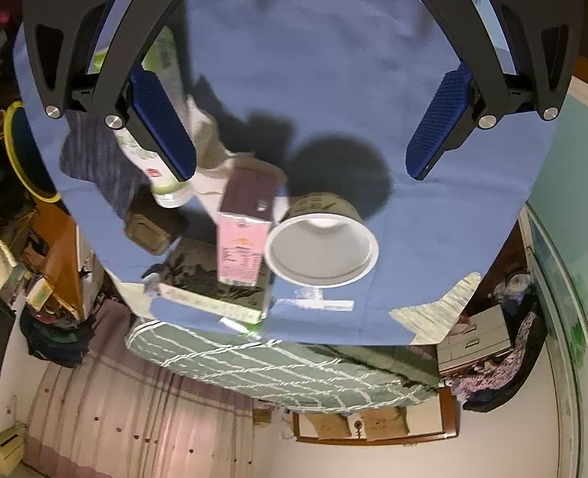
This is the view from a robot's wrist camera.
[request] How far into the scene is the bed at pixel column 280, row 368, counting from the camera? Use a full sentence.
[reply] The bed at pixel column 280, row 368 appears at a camera distance of 53 in.
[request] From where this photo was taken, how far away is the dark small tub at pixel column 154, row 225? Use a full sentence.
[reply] The camera sees the dark small tub at pixel column 154, row 225 at a depth of 10 in.
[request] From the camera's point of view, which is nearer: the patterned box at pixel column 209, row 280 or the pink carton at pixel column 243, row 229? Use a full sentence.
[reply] The nearer to the camera, of the patterned box at pixel column 209, row 280 and the pink carton at pixel column 243, row 229, is the pink carton.
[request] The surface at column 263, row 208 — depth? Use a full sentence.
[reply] The surface at column 263, row 208 appears at a camera distance of 7 in.
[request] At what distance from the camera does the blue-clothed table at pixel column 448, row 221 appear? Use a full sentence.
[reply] The depth of the blue-clothed table at pixel column 448, row 221 is 9 in.
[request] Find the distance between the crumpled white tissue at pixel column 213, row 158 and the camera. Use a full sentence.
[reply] From the lens, the crumpled white tissue at pixel column 213, row 158 is about 7 in away.
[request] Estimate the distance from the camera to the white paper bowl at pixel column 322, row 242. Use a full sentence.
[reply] The distance between the lens and the white paper bowl at pixel column 322, row 242 is 10 in.
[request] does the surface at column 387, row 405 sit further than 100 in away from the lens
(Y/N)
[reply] N
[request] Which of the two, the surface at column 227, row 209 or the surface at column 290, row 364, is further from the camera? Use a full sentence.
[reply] Comparing how far the surface at column 227, row 209 and the surface at column 290, row 364 are from the camera, the farther is the surface at column 290, row 364.
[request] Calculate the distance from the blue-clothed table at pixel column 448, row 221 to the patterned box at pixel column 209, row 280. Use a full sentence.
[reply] The blue-clothed table at pixel column 448, row 221 and the patterned box at pixel column 209, row 280 sit about 10 in from each other.
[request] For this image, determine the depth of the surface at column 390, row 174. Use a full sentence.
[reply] The distance between the lens and the surface at column 390, row 174 is 8 in.
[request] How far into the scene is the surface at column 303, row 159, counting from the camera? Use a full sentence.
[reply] From where the picture was taken, the surface at column 303, row 159 is about 8 in away.
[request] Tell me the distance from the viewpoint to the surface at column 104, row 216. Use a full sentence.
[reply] The distance between the lens and the surface at column 104, row 216 is 12 in.
